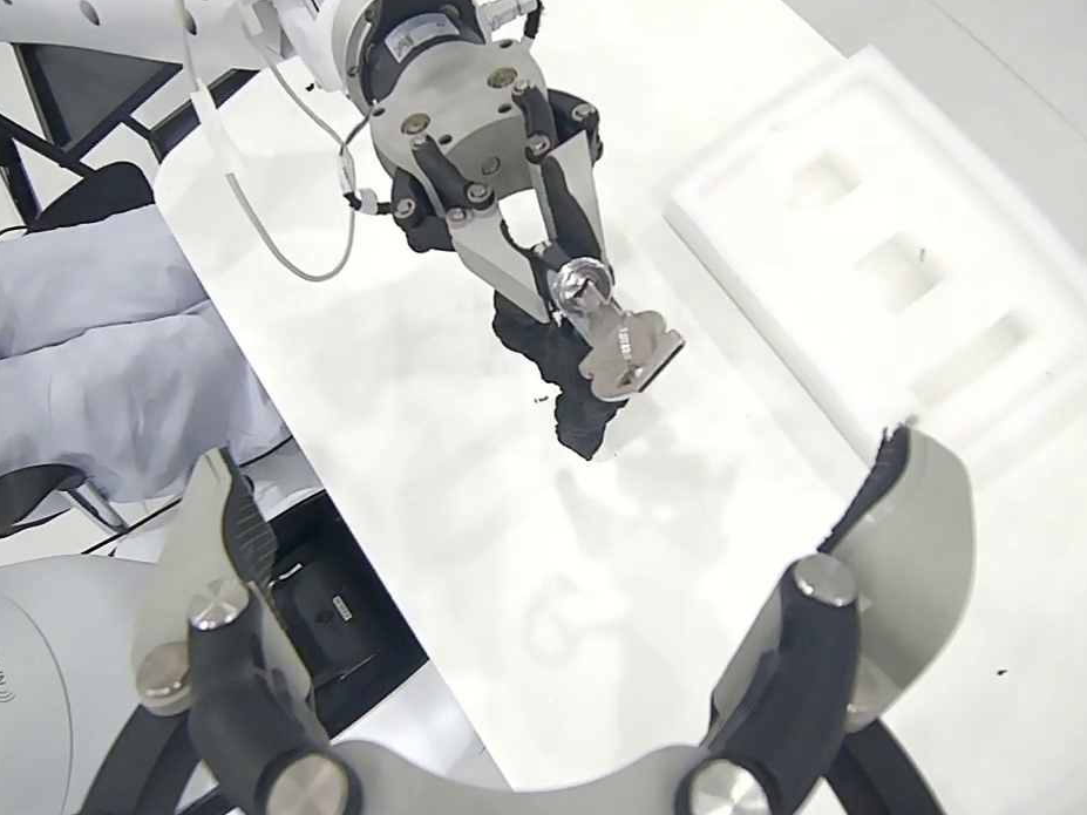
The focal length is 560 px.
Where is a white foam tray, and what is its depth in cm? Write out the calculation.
Location: (883, 257)
Edge pixels: (761, 114), (1042, 440)
Span in the image = sqrt((1042 - 761)^2 + (440 - 114)^2) = 430 px
Real span ≈ 33.8 cm
Depth = focal length * real span / span in the image = 560 * 33.8 / 430 = 44.0 cm
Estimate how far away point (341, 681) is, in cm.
83.8
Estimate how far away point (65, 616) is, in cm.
37.0
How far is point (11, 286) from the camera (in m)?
0.640
